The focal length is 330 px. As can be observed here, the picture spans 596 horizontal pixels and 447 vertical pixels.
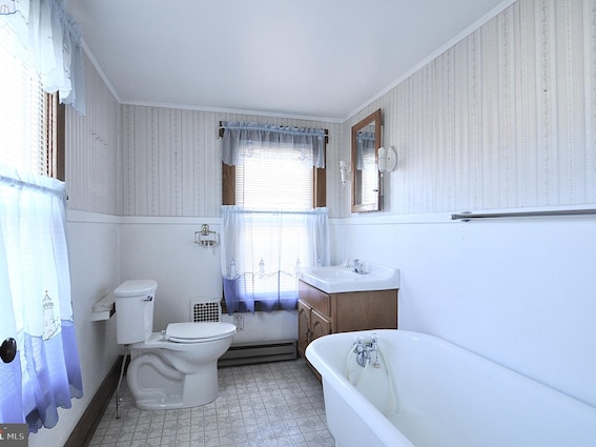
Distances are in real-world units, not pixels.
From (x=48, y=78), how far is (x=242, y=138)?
5.87ft

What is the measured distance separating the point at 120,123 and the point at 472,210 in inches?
110

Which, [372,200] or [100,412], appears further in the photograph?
[372,200]

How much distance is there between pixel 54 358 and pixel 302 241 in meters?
2.16

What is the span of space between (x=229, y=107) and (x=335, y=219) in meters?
1.48

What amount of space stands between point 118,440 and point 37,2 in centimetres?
221

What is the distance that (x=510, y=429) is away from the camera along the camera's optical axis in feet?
4.51

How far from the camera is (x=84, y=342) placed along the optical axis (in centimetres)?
192

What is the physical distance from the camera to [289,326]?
3183 mm

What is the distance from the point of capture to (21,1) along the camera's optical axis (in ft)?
3.64

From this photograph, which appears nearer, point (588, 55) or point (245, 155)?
point (588, 55)

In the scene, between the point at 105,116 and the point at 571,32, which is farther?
the point at 105,116

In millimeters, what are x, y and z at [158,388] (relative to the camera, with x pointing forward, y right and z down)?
(2328, -1009, 1190)

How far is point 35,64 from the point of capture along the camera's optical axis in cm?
125

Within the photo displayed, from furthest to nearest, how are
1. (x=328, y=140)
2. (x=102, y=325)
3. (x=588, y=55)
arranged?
(x=328, y=140) > (x=102, y=325) > (x=588, y=55)

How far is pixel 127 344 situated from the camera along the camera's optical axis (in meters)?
2.24

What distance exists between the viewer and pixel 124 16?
5.43 feet

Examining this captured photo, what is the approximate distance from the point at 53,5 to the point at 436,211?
85.8 inches

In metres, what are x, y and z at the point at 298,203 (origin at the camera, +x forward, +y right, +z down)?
(3.20, 0.00, -0.20)

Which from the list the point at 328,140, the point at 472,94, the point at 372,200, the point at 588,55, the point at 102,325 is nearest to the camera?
the point at 588,55

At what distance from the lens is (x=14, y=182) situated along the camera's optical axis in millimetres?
1088

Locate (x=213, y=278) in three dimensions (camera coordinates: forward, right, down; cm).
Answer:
(300, -78, 51)

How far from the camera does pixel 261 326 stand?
3.10 metres
